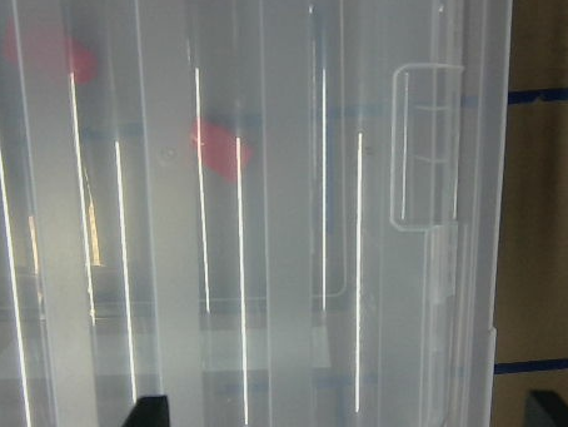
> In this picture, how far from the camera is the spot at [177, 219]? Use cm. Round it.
Maybe 30 centimeters.
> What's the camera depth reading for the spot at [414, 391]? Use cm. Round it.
I'd say 32 centimeters.
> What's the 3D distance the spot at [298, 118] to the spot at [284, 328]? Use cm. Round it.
Roughly 11 centimeters in a straight line.
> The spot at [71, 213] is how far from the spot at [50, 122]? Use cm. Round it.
I'd say 5 centimeters.
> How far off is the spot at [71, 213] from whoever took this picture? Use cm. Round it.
The depth is 30 centimeters.
